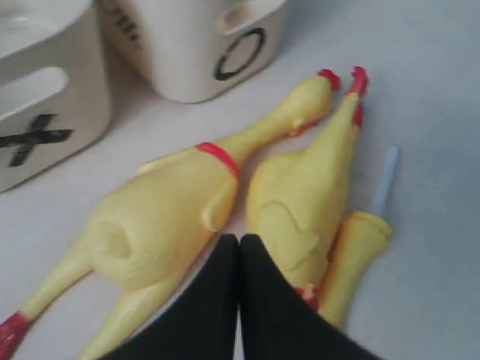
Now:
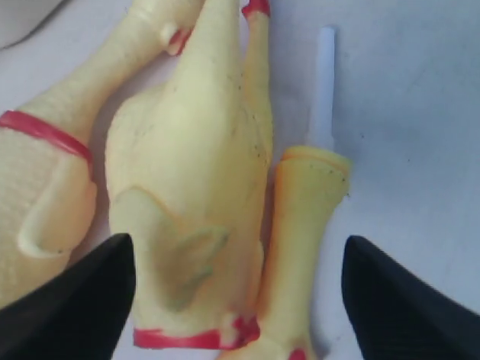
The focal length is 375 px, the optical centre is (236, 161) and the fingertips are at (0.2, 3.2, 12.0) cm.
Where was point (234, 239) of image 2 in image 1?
[321, 247]
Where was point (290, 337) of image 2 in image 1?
[332, 320]
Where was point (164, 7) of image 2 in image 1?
[301, 109]
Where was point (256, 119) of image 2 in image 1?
[342, 187]
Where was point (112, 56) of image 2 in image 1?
[267, 128]
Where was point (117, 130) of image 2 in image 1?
[268, 169]
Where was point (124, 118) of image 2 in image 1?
[273, 165]
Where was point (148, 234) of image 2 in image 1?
[282, 228]
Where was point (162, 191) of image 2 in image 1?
[292, 208]
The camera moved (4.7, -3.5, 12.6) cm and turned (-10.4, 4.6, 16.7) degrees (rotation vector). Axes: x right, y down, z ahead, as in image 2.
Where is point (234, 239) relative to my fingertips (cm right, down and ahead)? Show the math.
Match in image 1: (321, 247)
Lens distortion: small
Corrected for the turn = (321, 247) rotated by (10.4, -4.6, -16.7) degrees = (300, 155)
Disparity in y = 155 - 239 = -84 px
Pixels from centre = 155 - 161 = -6 px
Depth = (focal length * move down - pixels from centre * move ahead) / disparity = (375 * (-3.5) - (-6) * 12.6) / (-84) = (-1312.5 - (-75.6)) / (-84) = -1236.9 / (-84) = 14.7 cm
Right of the camera = (x - centre x) * depth / focal length = (234 - 236) * 14.7 / 375 = -0.1 cm
Down from the camera = (y - centre y) * depth / focal length = (239 - 161) * 14.7 / 375 = 3.1 cm
Offset = (right, down, depth) - fingertips = (-0.1, 3.1, 14.7) - (0.2, 3.2, 12.0) = (-0.3, -0.1, 2.7) cm
Is that point where the fingertips would close? no
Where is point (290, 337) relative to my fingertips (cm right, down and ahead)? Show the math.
Match in image 1: (332, 320)
Lens distortion: small
Corrected for the turn = (332, 320) rotated by (10.4, -4.6, -16.7) degrees = (326, 216)
Disparity in y = 216 - 337 = -121 px
Pixels from centre = 216 - 161 = 55 px
Depth = (focal length * move down - pixels from centre * move ahead) / disparity = (375 * (-3.5) - 55 * 12.6) / (-121) = (-1312.5 - 693) / (-121) = -2005.5 / (-121) = 16.6 cm
Right of the camera = (x - centre x) * depth / focal length = (290 - 236) * 16.6 / 375 = 2.4 cm
Down from the camera = (y - centre y) * depth / focal length = (337 - 161) * 16.6 / 375 = 7.8 cm
Offset = (right, down, depth) - fingertips = (2.4, 7.8, 16.6) - (0.2, 3.2, 12.0) = (2.2, 4.6, 4.6) cm
Is that point where the fingertips would close? no
